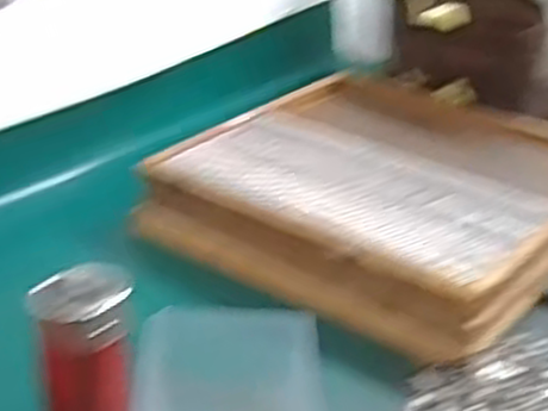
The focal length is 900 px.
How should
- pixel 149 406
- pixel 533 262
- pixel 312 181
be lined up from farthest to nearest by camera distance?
pixel 312 181 → pixel 533 262 → pixel 149 406

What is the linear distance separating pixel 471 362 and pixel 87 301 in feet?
1.147

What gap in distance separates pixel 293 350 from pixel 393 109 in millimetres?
468

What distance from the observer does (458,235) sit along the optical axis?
86.0 cm

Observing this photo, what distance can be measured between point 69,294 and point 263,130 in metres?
0.467

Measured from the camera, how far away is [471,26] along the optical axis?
1117 mm

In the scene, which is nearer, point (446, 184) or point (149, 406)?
point (149, 406)

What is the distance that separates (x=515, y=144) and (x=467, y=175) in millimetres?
117

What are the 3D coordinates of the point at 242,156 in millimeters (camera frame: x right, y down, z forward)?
(-34, -52, 969)

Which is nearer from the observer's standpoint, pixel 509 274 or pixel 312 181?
pixel 509 274

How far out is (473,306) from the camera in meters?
0.764

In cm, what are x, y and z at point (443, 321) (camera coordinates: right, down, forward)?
(14.4, 9.9, 77.9)

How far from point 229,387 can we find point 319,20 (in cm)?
88.8

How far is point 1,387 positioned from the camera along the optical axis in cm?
70.2

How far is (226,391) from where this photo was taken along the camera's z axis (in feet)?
2.256

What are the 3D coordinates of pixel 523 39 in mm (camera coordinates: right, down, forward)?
(281, -186, 1054)

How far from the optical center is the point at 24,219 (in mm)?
1028

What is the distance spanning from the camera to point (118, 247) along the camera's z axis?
3.058 feet

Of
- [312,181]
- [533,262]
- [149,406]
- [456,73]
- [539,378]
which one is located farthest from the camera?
[456,73]

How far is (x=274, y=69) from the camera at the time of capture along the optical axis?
141.0 cm

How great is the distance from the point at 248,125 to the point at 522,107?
0.334 meters

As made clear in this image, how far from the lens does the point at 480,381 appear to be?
751mm

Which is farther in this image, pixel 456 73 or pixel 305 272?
pixel 456 73
